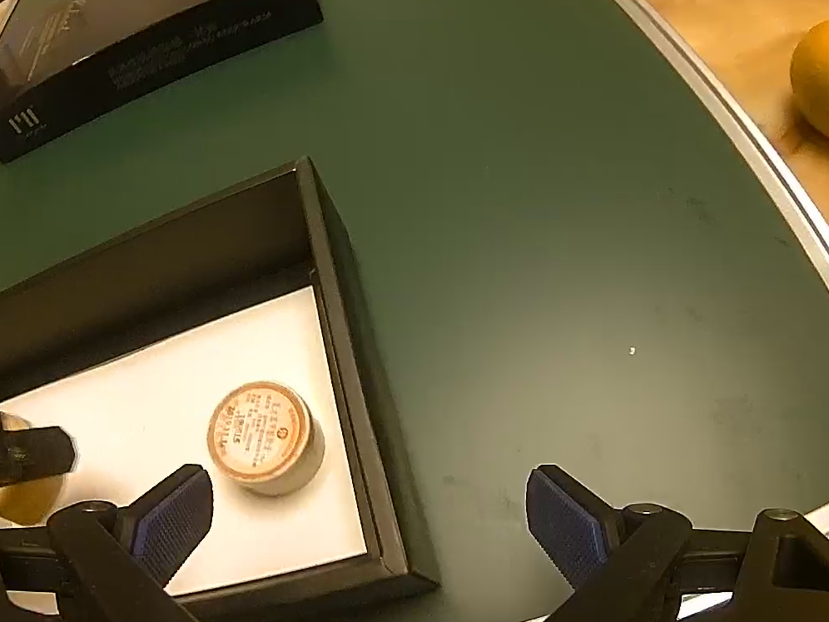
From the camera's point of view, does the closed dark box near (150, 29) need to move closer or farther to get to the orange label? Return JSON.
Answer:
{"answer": "closer"}
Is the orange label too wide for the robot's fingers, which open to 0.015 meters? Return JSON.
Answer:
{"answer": true}
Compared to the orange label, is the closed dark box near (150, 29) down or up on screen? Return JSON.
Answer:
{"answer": "up"}
